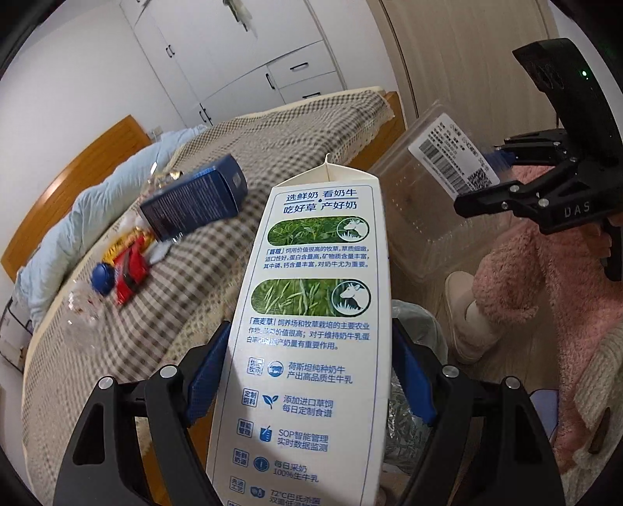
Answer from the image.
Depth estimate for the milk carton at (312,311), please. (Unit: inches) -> 4.8 in
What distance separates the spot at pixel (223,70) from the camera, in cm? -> 128.4 cm
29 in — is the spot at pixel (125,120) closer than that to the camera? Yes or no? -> no
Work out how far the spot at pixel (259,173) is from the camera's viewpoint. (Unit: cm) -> 36.3 cm
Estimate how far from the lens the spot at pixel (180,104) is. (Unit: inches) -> 68.8 in
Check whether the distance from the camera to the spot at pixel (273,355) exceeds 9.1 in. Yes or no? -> no
